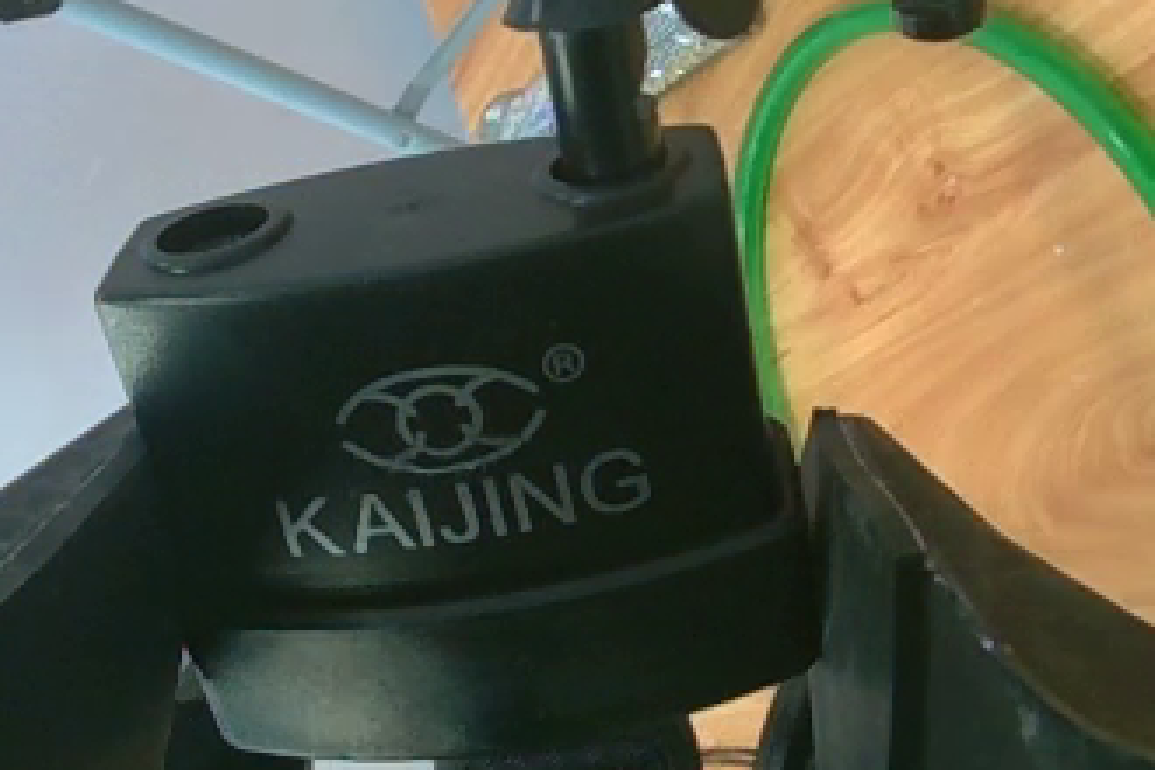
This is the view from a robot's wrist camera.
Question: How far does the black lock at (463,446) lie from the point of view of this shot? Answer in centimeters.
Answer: 12.1 cm

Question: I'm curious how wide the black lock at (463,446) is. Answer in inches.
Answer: 2.0 in

